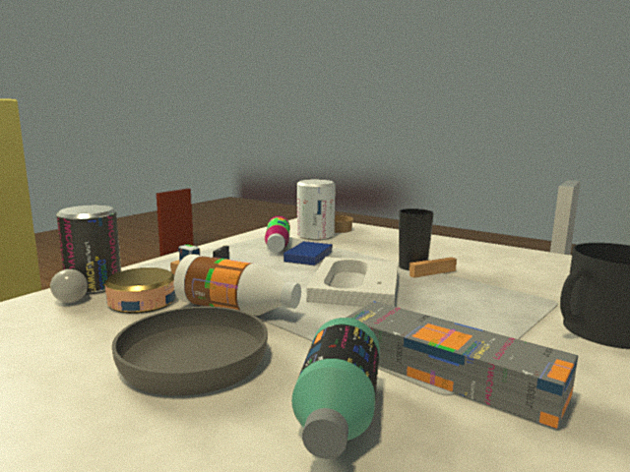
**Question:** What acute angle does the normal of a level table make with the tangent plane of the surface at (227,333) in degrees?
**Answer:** about 90°

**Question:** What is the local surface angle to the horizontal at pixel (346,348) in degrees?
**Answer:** about 12°

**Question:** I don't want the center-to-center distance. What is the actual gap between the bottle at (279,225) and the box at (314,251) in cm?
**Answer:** about 1.2cm

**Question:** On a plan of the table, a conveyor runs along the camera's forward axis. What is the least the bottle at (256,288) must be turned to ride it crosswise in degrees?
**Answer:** about 23°

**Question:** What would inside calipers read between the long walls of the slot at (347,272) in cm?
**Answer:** about 5.3cm

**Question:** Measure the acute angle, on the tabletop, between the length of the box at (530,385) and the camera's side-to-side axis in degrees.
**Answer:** about 37°

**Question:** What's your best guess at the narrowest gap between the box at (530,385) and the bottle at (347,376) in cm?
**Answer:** about 2.3cm

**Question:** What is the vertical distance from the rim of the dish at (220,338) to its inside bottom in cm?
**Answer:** about 2.0cm

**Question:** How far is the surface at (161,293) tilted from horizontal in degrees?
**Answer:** about 90°

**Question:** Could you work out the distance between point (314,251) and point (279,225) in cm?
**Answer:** about 9.5cm

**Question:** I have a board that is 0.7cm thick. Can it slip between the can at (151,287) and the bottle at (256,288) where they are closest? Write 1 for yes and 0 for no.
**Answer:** 1

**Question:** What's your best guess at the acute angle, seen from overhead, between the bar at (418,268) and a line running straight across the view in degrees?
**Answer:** about 27°

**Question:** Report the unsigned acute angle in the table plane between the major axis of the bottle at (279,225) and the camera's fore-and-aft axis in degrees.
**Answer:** about 2°

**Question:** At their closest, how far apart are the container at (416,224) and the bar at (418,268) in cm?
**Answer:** about 0.9cm

